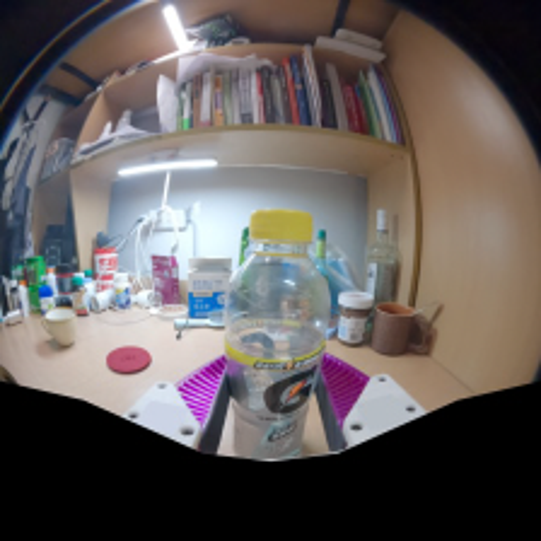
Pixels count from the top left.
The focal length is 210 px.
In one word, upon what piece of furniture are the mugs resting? Desk
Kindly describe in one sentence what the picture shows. A wide-angle view shows a transparent bottle between the purple fingers of a gripper, with mugs, jars and other containers behind it and a shelf of books above.
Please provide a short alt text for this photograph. A clear bottle with a yellow cap stands between purple gripper fingers at a cluttered desk.
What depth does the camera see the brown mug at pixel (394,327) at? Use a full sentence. The distance between the lens and the brown mug at pixel (394,327) is 14.6in.
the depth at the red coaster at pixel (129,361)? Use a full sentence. In this image, the depth of the red coaster at pixel (129,361) is roughly 11.2in.
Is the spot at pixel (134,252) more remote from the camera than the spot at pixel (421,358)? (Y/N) Y
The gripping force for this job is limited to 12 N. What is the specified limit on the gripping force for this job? The gripping force is limited to 12 N.
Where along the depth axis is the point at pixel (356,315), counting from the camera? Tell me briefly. The point at pixel (356,315) is at a depth of 16.4in.
